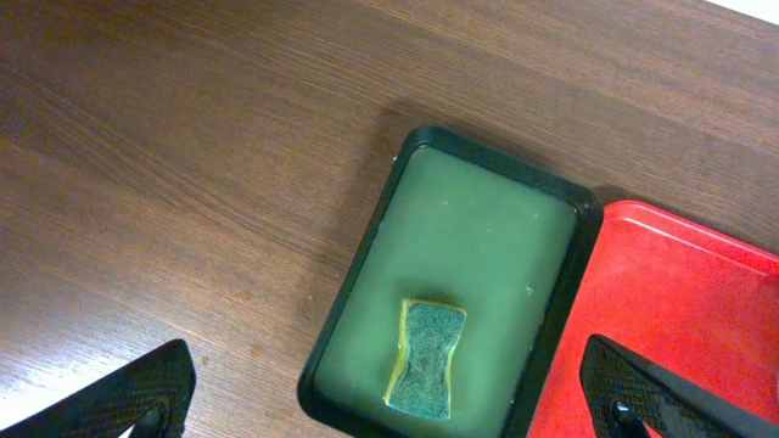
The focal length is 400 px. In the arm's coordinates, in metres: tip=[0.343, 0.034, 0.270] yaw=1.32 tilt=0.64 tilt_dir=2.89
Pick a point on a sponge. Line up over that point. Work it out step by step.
Sponge: pixel (418, 396)
Where the gripper would land: (388, 311)
Error right in the picture ≈ 0.026 m
Error up in the picture ≈ -0.069 m
Picture right, in the arm's axes = (cos(yaw), sin(yaw)) = (cos(1.32), sin(1.32)) = (0.248, 0.969)
Picture up, in the arm's axes = (-sin(yaw), cos(yaw)) = (-0.969, 0.248)
Move = error right × picture right + error up × picture up = 0.026 × (0.248, 0.969) + (-0.069) × (-0.969, 0.248) = (0.073, 0.008) m
Target = tip + move = (0.343, 0.034) + (0.073, 0.008) = (0.416, 0.042) m
Distance to move = √(0.073² + 0.008²) = 0.073 m
Lined up already (within 0.02 m)? 0.073 ≥ 0.02, so no
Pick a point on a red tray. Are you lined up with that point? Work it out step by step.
Red tray: pixel (677, 296)
Where the gripper would land: (388, 311)
Error right in the picture ≈ 0.275 m
Error up in the picture ≈ 0.016 m
Picture right, in the arm's axes = (cos(yaw), sin(yaw)) = (cos(1.32), sin(1.32)) = (0.248, 0.969)
Picture up, in the arm's axes = (-sin(yaw), cos(yaw)) = (-0.969, 0.248)
Move = error right × picture right + error up × picture up = 0.275 × (0.248, 0.969) + 0.016 × (-0.969, 0.248) = (0.053, 0.270) m
Target = tip + move = (0.343, 0.034) + (0.053, 0.270) = (0.396, 0.304) m
Distance to move = √(0.053² + 0.270²) = 0.275 m
Lined up (within 0.02 m)? 0.275 ≥ 0.02, so no
